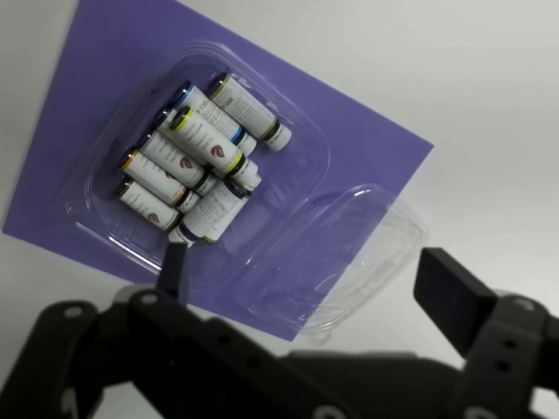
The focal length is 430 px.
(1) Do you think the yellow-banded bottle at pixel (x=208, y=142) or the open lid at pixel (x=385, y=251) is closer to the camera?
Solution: The yellow-banded bottle
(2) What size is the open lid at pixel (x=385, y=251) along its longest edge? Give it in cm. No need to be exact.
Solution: 19 cm
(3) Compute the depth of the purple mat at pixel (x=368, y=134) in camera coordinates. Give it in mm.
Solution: 391 mm
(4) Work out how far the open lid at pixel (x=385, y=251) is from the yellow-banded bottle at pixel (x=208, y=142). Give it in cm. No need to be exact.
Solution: 23 cm
